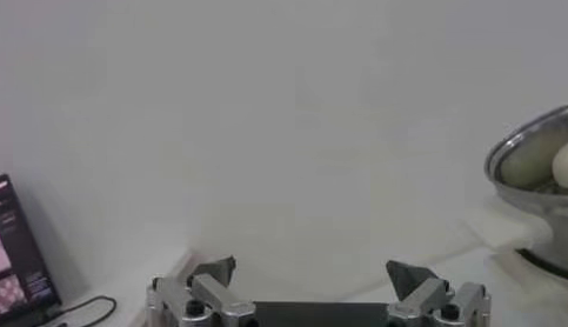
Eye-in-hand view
The spot at pixel column 496, row 47 is at a depth of 0.613 metres.
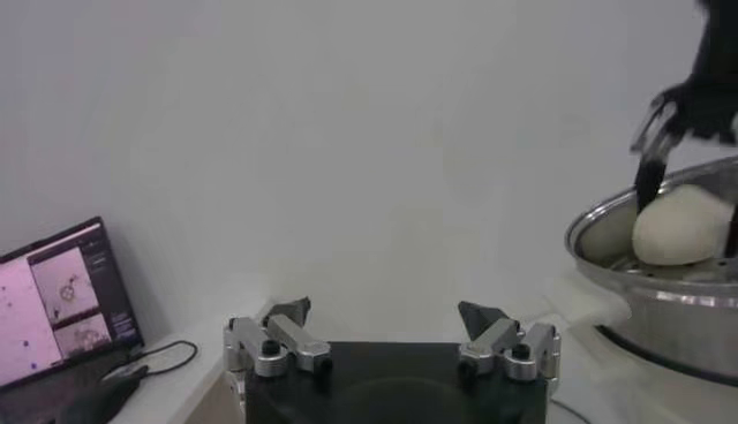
The held baozi located at column 683, row 226 is at a depth of 0.407 metres.
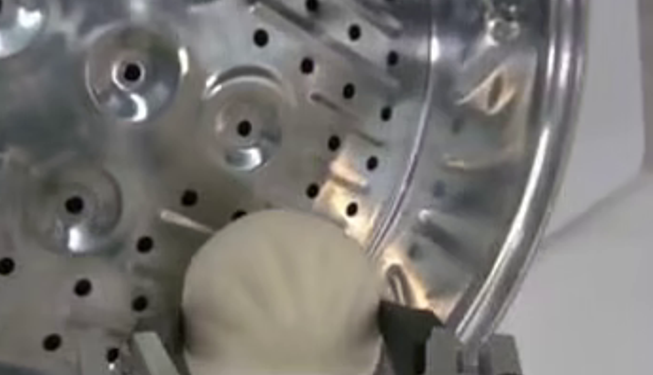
The spot at pixel column 318, row 95 is at a depth of 0.266 metres.
